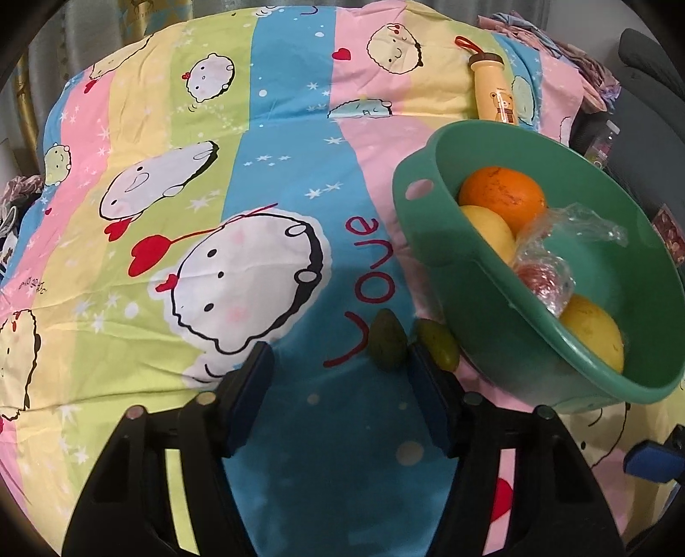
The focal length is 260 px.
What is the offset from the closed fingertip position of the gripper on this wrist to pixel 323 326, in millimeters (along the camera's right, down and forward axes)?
(-10, -11, 4)

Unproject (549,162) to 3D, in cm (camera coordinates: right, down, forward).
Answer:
(17.4, -9.9, 15.4)

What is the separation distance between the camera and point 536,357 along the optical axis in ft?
0.225

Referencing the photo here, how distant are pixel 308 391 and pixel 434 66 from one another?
465mm

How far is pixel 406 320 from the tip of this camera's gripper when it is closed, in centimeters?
3.7

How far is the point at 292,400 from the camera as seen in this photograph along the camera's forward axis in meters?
0.111

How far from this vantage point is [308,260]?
0.160 meters

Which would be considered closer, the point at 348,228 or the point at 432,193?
the point at 432,193

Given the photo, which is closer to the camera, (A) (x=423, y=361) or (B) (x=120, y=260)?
(A) (x=423, y=361)

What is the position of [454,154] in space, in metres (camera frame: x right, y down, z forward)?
(0.067, -0.076, 0.137)

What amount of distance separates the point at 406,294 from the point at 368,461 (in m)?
0.092

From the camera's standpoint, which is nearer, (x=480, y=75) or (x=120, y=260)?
(x=120, y=260)

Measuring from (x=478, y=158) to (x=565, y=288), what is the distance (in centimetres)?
11.5

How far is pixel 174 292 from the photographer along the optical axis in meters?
0.142

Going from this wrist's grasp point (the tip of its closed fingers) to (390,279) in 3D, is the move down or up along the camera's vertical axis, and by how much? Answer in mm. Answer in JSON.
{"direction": "up", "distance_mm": 35}

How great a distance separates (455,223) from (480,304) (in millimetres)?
30

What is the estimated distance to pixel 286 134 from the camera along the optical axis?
278 millimetres

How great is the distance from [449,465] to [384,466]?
31 mm

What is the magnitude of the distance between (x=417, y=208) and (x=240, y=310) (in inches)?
4.17

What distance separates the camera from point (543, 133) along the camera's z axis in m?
0.399

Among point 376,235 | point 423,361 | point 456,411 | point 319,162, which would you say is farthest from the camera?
point 319,162

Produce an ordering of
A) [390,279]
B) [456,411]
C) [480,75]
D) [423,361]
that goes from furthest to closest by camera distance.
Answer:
[480,75] > [390,279] > [423,361] > [456,411]

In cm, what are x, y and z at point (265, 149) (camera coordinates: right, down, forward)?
(-8.5, -14.3, 25.3)

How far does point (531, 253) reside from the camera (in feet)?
0.322

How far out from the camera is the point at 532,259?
96 mm

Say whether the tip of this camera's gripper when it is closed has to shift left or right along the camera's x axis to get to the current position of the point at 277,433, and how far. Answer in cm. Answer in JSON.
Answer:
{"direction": "left", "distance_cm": 3.0}

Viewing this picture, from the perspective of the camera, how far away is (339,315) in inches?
5.46
